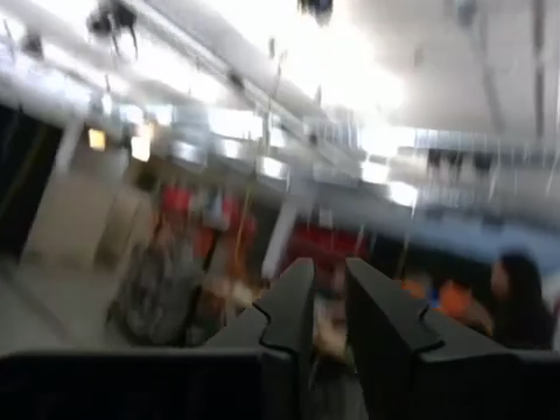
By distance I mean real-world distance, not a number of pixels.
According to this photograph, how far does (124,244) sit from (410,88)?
3.467 metres

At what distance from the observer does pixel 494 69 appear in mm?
2396

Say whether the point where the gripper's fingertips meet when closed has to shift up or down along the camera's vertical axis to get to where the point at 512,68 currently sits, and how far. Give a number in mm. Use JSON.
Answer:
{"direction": "up", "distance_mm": 935}

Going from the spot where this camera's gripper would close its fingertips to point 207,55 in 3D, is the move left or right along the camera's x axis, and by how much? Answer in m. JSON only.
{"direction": "left", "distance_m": 0.545}

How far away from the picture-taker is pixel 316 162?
14.541 ft

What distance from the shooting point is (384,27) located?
237.1cm

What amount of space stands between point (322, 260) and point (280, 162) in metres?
1.265

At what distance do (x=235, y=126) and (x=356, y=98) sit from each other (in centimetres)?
147.0

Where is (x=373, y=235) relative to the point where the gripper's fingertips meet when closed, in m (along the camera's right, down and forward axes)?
(1.039, 0.262, 4.072)

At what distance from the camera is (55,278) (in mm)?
3832

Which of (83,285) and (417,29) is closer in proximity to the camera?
(417,29)

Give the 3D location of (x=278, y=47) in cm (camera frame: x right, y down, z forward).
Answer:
(-1.0, -121.0, 281.6)

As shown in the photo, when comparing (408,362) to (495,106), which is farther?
(495,106)

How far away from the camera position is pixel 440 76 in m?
2.631

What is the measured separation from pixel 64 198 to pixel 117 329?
1767 millimetres

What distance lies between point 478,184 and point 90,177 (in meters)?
4.147

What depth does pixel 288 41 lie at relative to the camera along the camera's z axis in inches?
107.90

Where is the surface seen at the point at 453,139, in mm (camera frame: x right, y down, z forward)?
(1536, -625, 3258)

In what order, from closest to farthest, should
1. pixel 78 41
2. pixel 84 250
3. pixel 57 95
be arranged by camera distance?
1. pixel 78 41
2. pixel 57 95
3. pixel 84 250

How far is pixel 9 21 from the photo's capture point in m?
3.189

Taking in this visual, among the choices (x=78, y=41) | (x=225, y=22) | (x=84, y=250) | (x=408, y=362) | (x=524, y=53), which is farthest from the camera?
(x=84, y=250)

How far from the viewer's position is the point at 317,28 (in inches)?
99.81

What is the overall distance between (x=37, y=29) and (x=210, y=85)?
1.450 m

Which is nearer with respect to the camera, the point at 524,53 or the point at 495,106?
the point at 524,53

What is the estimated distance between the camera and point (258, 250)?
4459 mm

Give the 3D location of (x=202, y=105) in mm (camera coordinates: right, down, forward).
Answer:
(-788, -1068, 3919)

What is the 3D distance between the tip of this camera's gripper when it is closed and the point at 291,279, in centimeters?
2.5
